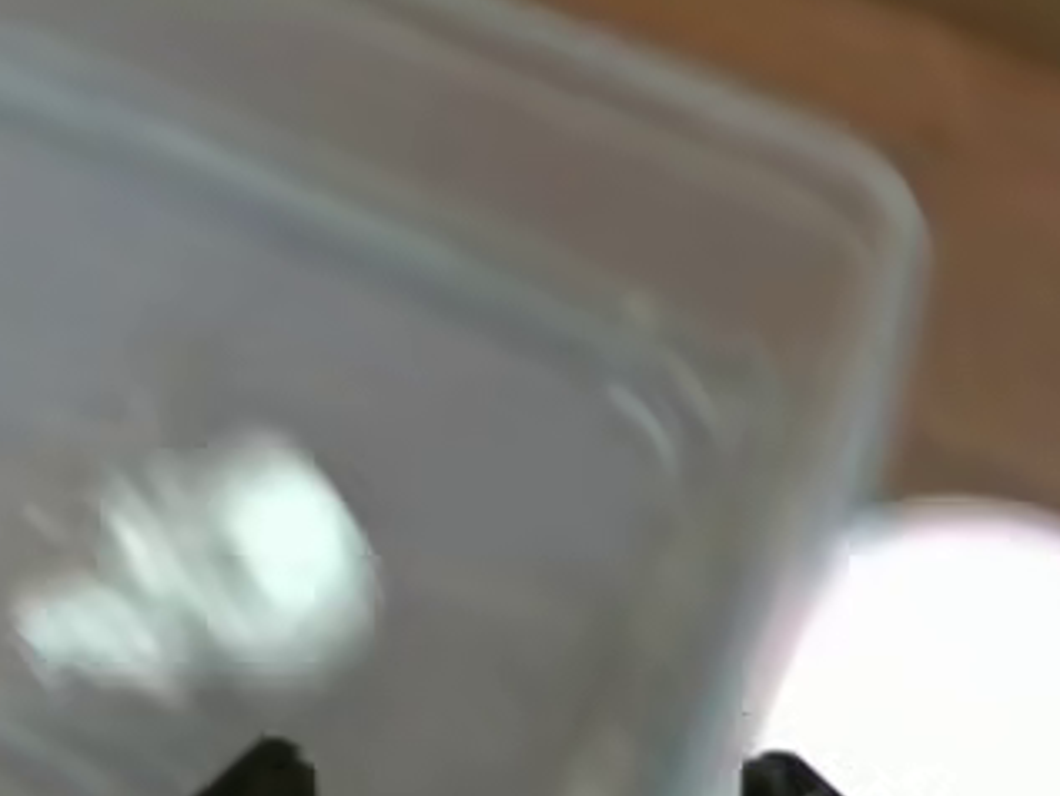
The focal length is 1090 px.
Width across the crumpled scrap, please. ~0.062 meters
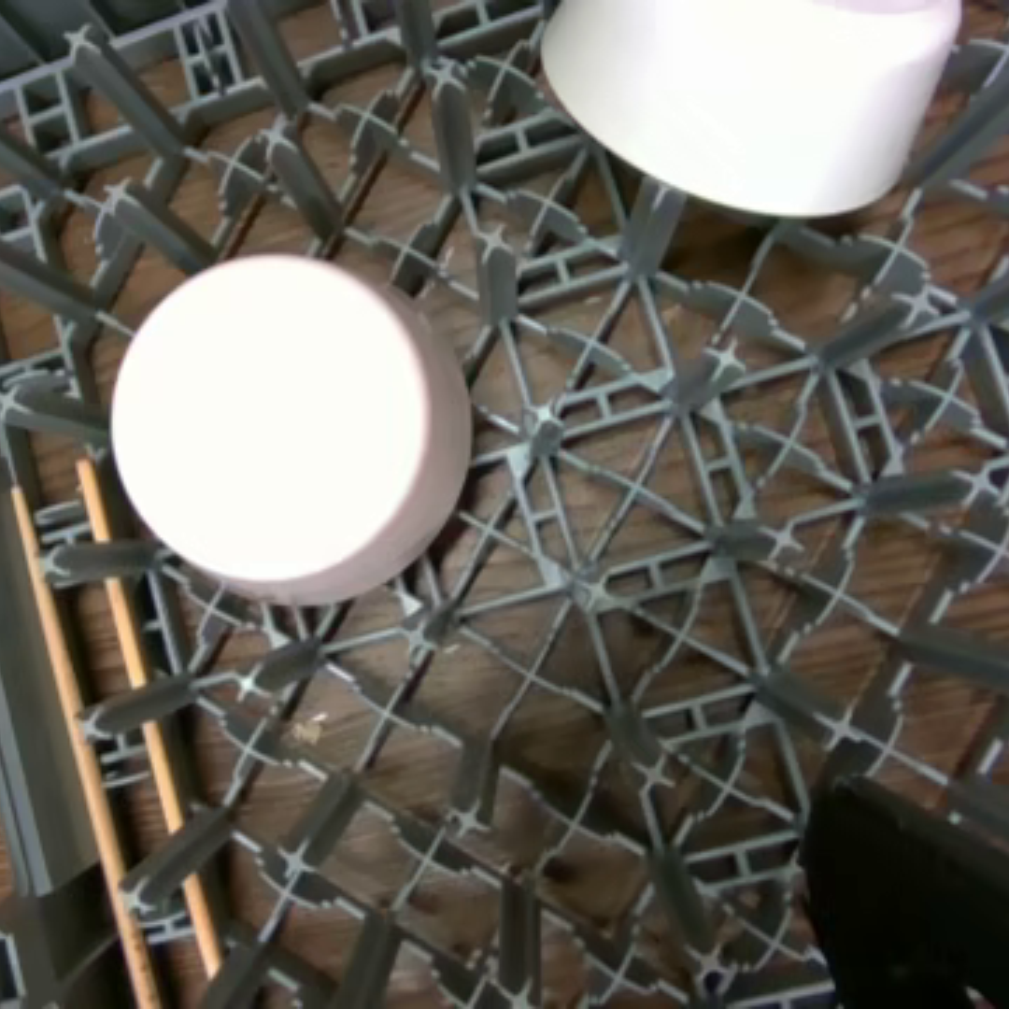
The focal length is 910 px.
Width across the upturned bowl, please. ~0.111 meters
